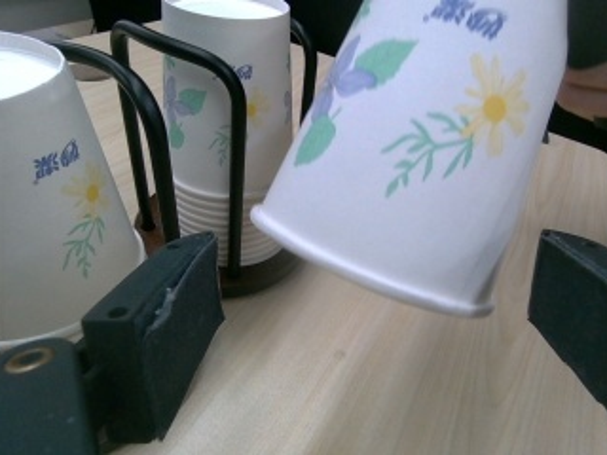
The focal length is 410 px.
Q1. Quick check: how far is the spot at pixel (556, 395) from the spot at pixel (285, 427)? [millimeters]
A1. Roughly 144 mm in a straight line.

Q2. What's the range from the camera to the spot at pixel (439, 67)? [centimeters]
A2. The spot at pixel (439, 67) sits about 8.6 cm away.

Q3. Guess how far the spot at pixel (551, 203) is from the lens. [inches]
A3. The camera is 13.6 in from the spot at pixel (551, 203).

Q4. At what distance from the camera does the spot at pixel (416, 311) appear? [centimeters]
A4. That's 24.1 cm.

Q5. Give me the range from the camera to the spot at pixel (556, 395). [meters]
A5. Somewhere near 0.208 m.

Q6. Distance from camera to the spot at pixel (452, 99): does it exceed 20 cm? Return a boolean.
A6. false

